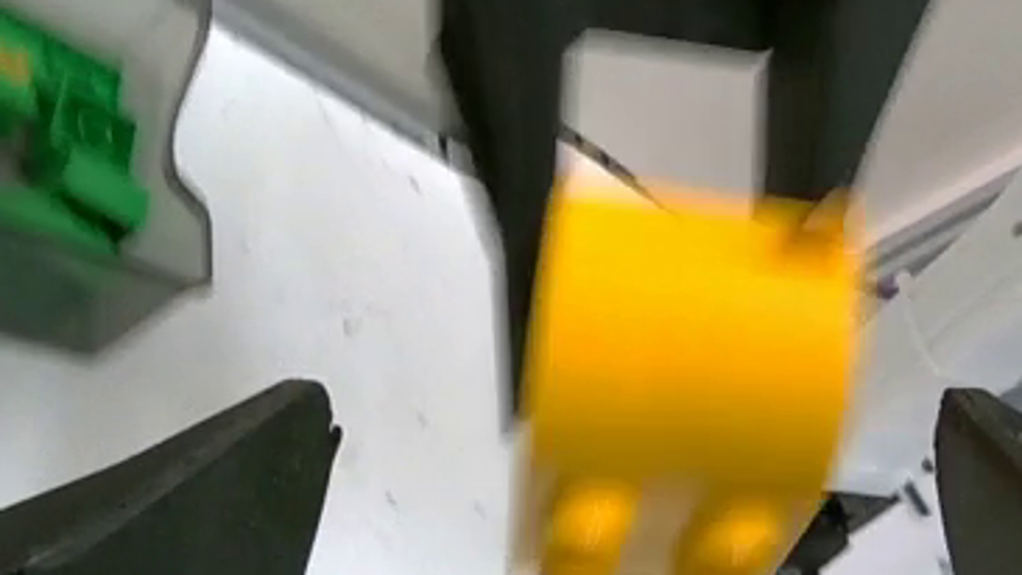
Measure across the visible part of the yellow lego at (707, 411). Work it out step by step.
Real size ≈ 3.2 cm
Endpoints: (522, 389), (838, 427)
Size in the image = sqrt((838 - 522)^2 + (427 - 389)^2) = 318 px
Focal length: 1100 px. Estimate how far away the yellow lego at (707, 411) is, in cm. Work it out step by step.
Depth = focal length * real size / size in the image = 1100 * 3.2 / 318 = 11.1 cm
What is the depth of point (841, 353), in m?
0.110
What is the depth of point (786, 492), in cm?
11.6
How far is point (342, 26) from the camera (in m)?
0.669
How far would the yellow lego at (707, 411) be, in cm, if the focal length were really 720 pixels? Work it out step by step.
Depth = focal length * real size / size in the image = 720 * 3.2 / 318 = 7.2 cm
